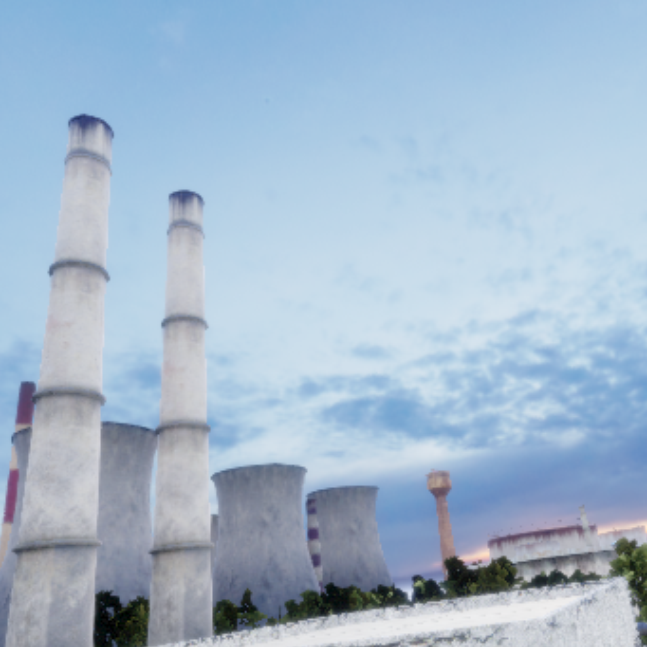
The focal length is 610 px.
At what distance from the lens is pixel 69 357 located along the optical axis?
2825 cm

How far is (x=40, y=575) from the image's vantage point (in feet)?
79.7

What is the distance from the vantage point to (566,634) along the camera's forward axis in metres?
11.1

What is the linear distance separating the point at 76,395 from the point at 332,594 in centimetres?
3286

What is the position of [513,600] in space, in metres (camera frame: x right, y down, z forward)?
(11.23, 16.46, 33.28)

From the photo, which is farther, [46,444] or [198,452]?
[198,452]

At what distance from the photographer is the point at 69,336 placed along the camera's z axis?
28.7 m

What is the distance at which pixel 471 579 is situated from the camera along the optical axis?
132 ft

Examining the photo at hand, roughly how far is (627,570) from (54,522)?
106ft

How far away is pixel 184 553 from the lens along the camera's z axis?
30.3 meters

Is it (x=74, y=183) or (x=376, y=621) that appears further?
(x=376, y=621)

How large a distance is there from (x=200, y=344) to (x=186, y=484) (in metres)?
7.95

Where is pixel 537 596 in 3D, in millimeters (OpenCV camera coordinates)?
(12522, 16046, 32649)

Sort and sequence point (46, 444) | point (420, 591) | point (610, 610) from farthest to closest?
point (420, 591)
point (46, 444)
point (610, 610)

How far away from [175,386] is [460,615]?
19043 mm

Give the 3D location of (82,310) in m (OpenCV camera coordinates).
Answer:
(-10.25, -0.36, 29.43)

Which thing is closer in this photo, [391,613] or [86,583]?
[86,583]

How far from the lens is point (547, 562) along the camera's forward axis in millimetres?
52879

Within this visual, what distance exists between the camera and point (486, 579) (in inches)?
1562

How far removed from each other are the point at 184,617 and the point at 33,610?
7.40m

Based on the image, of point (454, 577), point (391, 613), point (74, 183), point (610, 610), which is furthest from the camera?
point (454, 577)

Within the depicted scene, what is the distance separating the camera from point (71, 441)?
87.7ft

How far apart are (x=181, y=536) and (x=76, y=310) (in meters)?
11.6
